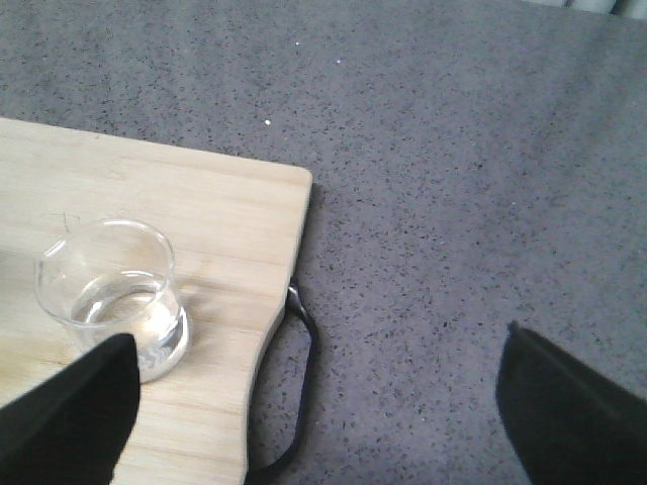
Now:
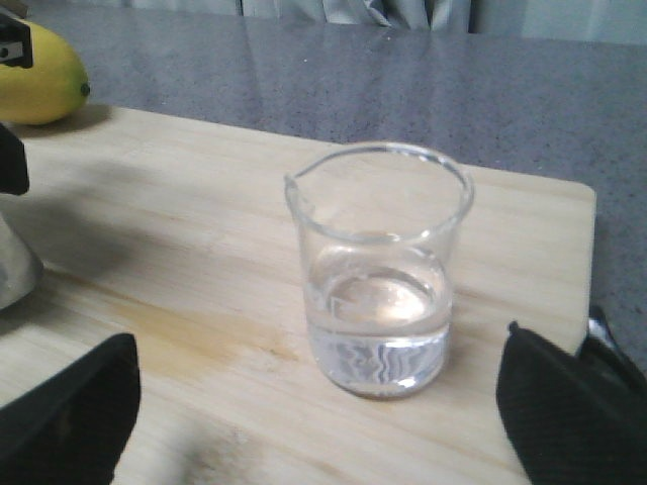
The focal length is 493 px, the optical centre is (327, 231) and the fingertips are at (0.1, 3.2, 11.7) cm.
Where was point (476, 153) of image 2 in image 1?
[237, 124]
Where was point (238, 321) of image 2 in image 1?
[27, 342]
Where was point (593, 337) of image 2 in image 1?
[291, 301]
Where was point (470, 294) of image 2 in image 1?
[210, 286]
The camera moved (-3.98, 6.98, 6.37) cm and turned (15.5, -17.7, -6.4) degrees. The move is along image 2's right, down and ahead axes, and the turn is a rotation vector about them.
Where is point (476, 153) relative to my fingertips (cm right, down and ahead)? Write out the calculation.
Match in image 1: (237, 124)
Lens distortion: small
Without the rotation = (237, 124) rotated by (-15.5, 17.7, 6.4) degrees = (396, 259)
Shift in y = 259 - 153 = 106 px
Pixels from centre = 259 - 231 = 28 px
Depth = (focal length * move down - pixels from centre * move ahead) / shift = (493 * 6.98 - 28 * 6.37) / 106 = (3441.14 - 178.36) / 106 = 3262.78 / 106 = 30.8 cm
Right of the camera = (x - centre x) * depth / focal length = (476 - 327) * 30.8 / 493 = 9.3 cm
Down from the camera = (y - centre y) * depth / focal length = (153 - 231) * 30.8 / 493 = -4.9 cm
Offset = (right, down, depth) - fingertips = (9.3, -4.9, 30.8) - (0.1, 3.2, 11.7) = (9.2, -8.1, 19.1) cm
Between the fingers? no
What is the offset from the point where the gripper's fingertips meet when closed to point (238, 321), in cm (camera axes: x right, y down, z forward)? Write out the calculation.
Match in image 1: (27, 342)
Lens distortion: small
Without the rotation = (27, 342) rotated by (-15.5, 17.7, 6.4) degrees = (175, 444)
Shift in y = 444 - 321 = 123 px
Pixels from centre = 444 - 231 = 213 px
Depth = (focal length * move down - pixels from centre * move ahead) / shift = (493 * 6.98 - 213 * 6.37) / 123 = (3441.14 - 1356.81) / 123 = 2084.33 / 123 = 16.9 cm
Right of the camera = (x - centre x) * depth / focal length = (238 - 327) * 16.9 / 493 = -3.1 cm
Down from the camera = (y - centre y) * depth / focal length = (321 - 231) * 16.9 / 493 = 3.1 cm
Offset = (right, down, depth) - fingertips = (-3.1, 3.1, 16.9) - (0.1, 3.2, 11.7) = (-3.2, -0.1, 5.2) cm
Between the fingers? no
